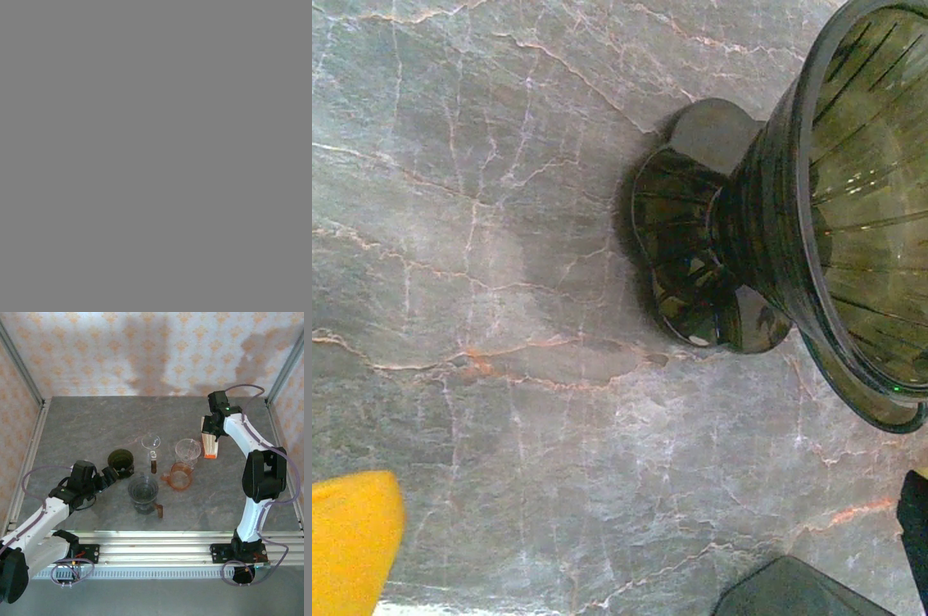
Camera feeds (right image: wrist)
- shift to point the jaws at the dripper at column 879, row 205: Right by 8.1 cm, up by 2.8 cm
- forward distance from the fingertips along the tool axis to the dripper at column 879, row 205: 10.6 cm
